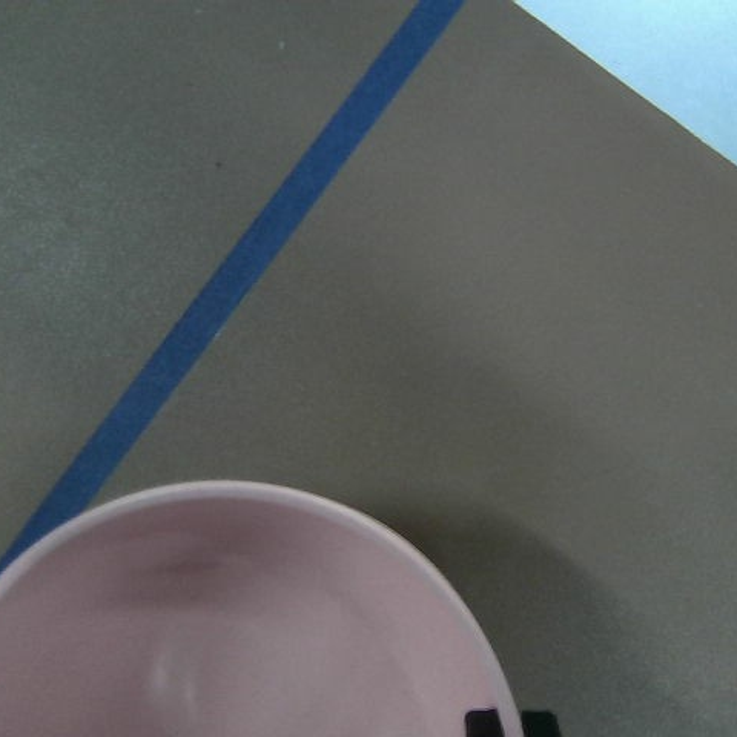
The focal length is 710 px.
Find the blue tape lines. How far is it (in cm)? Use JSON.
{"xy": [247, 260], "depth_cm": 19.0}
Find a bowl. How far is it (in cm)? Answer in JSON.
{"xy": [217, 613], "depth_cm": 18.5}
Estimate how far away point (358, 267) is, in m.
0.190
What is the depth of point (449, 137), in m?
0.191
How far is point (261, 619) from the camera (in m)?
0.187
